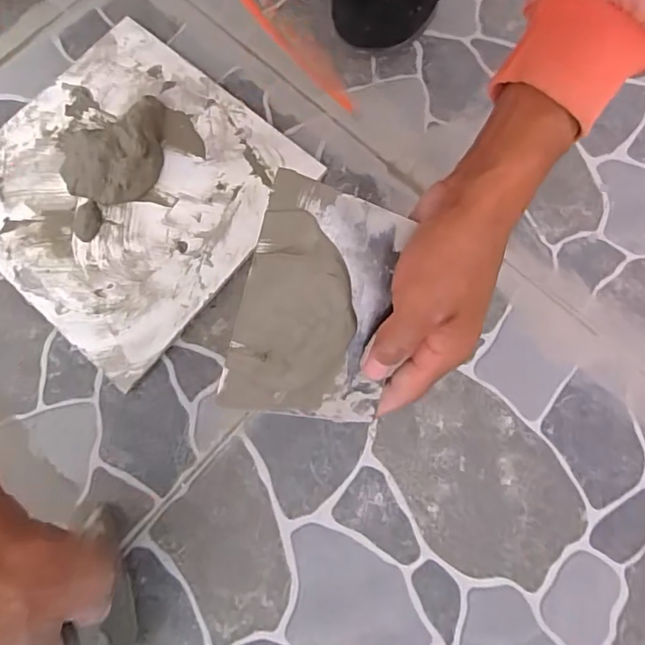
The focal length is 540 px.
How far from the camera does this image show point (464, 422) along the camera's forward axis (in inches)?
17.70

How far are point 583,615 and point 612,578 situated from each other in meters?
0.034

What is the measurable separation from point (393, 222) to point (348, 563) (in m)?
0.264

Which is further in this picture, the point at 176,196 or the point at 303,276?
the point at 176,196

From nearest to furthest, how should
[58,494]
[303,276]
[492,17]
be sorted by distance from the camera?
[303,276] → [58,494] → [492,17]

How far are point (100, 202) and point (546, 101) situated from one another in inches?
14.09

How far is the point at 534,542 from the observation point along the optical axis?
0.439m

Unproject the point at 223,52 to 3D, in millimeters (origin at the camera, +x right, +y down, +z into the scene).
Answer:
(-96, -261, 482)

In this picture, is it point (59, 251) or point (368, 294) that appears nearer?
point (368, 294)

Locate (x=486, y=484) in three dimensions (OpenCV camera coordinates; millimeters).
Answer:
(124, 117, 444)

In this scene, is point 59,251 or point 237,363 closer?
point 237,363

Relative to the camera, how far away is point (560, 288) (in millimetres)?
461

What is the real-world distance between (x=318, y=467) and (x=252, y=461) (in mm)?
51

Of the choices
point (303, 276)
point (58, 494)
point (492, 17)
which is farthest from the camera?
point (492, 17)

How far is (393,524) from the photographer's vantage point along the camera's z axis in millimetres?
438

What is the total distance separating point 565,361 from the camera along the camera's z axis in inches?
17.92

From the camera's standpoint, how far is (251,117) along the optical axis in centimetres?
46.8

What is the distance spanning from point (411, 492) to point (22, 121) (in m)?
0.459

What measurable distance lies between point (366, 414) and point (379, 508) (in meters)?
0.133

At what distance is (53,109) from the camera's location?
46.6 cm

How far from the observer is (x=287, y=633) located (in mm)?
428

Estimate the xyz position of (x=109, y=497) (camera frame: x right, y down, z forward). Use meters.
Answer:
(-0.160, 0.125, 0.436)

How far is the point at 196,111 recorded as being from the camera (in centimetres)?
47.0
